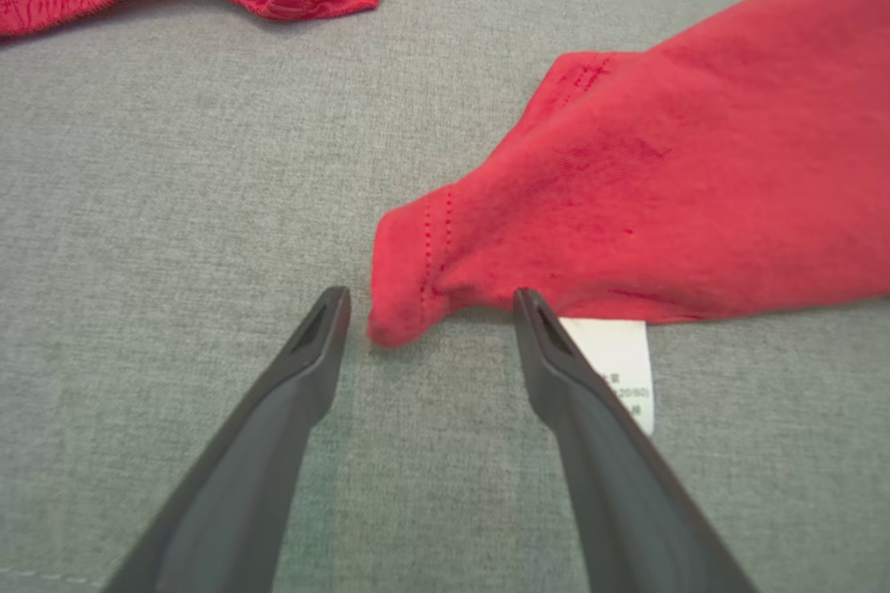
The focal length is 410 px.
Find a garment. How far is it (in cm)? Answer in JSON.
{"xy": [715, 181], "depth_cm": 11.6}
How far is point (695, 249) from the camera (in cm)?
11.1
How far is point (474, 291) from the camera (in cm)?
10.6
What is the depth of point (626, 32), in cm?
19.6
